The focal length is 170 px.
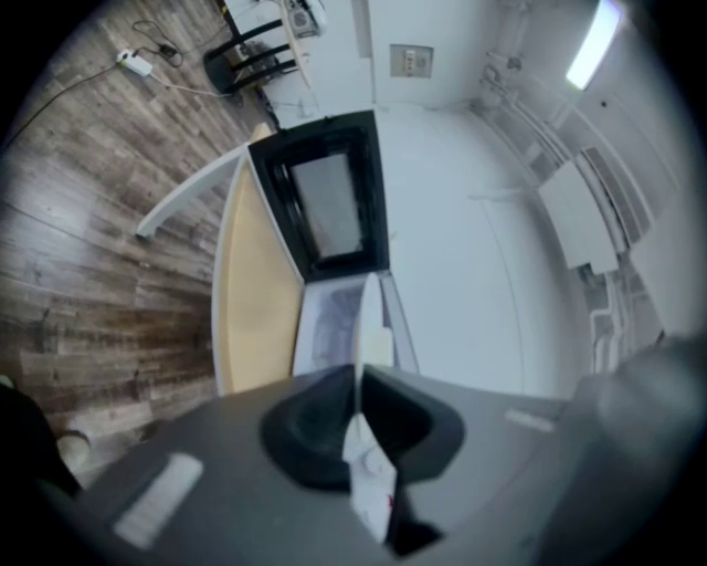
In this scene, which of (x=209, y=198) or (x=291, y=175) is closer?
(x=291, y=175)

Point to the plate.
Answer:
[361, 331]

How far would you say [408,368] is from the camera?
0.849 ft

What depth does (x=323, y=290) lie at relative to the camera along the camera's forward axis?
438mm

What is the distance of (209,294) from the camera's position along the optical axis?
790 mm

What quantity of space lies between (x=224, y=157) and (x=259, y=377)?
0.540 meters

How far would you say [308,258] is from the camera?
393 mm

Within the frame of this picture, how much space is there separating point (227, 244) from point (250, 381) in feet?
0.669

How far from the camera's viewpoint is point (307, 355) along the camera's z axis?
31.2 centimetres

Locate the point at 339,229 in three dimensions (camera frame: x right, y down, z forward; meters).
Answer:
(-0.035, -0.118, 0.358)

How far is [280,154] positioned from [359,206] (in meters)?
0.183

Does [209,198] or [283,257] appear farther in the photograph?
[209,198]

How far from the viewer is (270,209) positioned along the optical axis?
0.303 m

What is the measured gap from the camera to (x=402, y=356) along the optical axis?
27.7 centimetres

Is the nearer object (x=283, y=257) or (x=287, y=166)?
(x=287, y=166)

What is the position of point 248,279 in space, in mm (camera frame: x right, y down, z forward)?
(-169, -6, 236)

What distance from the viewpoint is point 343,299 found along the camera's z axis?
0.452m

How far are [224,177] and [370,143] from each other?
1.354 feet
